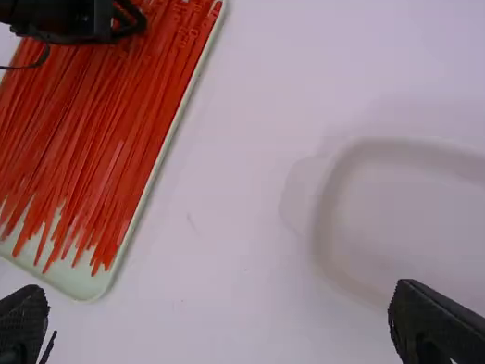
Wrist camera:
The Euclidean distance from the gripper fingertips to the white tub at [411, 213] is 10.5 inches.
